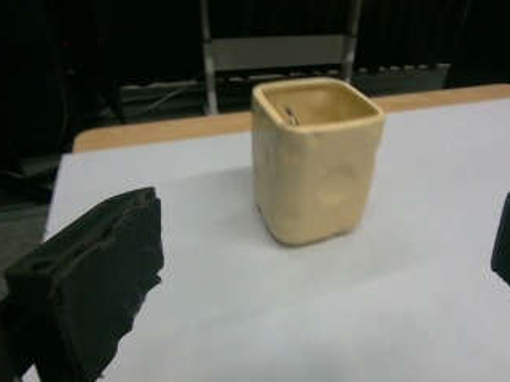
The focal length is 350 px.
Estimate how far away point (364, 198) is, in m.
0.28
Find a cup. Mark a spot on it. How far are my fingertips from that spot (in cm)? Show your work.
Where the fingertips would meet: at (324, 214), depth ≈ 11.4 cm
Cup: at (316, 159), depth ≈ 23.3 cm
Ahead = object depth - fingertip depth = 23.3 - 11.4 = 11.9 cm
Right of the fingertips ≈ 0.5 cm
Down from the fingertips ≈ -2.9 cm
Distance = sqrt(ahead^2 + right^2 + down^2) = sqrt(11.9^2 + 0.5^2 + (-2.9)^2) = 12.3 cm
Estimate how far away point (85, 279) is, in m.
0.06
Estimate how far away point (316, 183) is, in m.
0.25
